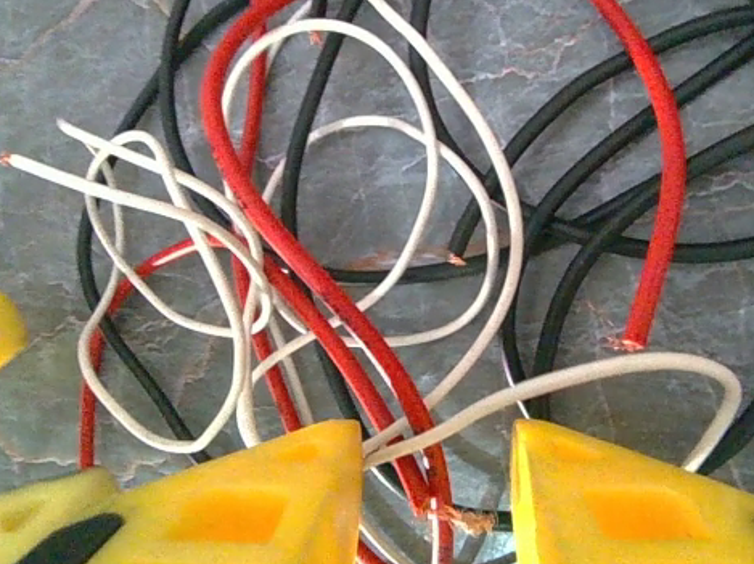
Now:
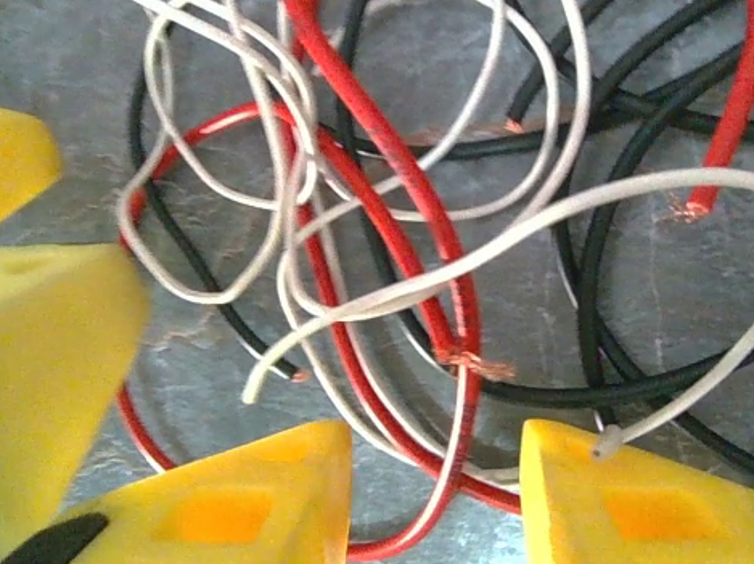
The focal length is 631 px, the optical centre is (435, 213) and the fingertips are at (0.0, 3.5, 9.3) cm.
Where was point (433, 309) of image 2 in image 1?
[404, 464]
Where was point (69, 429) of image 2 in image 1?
out of view
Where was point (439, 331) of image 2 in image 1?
[413, 486]
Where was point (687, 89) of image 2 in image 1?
[617, 217]
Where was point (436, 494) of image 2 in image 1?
out of view
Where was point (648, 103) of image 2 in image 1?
[582, 230]
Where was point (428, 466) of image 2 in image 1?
out of view
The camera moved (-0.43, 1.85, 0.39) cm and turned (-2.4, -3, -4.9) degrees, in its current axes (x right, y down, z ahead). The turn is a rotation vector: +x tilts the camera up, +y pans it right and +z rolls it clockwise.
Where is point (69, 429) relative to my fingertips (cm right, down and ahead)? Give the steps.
Same point in image 1: out of view, so can't triangulate
Depth by eye ≈ 7.9 cm
Right of the camera = (x − centre x) × depth / focal length = (69 − 435) × 7.9 / 631 = -4.6 cm
Down from the camera = (y − centre y) × depth / focal length = (429 − 213) × 7.9 / 631 = 2.7 cm
Offset = (right, down, depth) − fingertips = (-4.6, 2.7, 7.9) − (0.0, 3.5, 9.3) = (-4.6, -0.8, -1.4) cm
Is that point where the fingertips would close? maybe
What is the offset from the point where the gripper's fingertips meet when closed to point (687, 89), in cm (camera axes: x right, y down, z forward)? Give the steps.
Same point in image 1: (617, 217)
Lens distortion: small
With the camera's turn undone = (617, 217) rotated by (2.4, 3, 4.9) degrees = (653, 208)
Disparity in y = 208 − 89 = 119 px
Pixels from centre = 208 − 213 = -5 px
Depth = (focal length × move down − pixels from centre × move ahead) / disparity = (631 × 1.85 − (-5) × 0.39) / 119 = (1167.35 − (-1.95)) / 119 = 1169.3 / 119 = 9.8 cm
Right of the camera = (x − centre x) × depth / focal length = (687 − 435) × 9.8 / 631 = 3.9 cm
Down from the camera = (y − centre y) × depth / focal length = (89 − 213) × 9.8 / 631 = -1.9 cm
Offset = (right, down, depth) − fingertips = (3.9, -1.9, 9.8) − (0.0, 3.5, 9.3) = (3.9, -5.4, 0.5) cm
Is that point where the fingertips would close? no
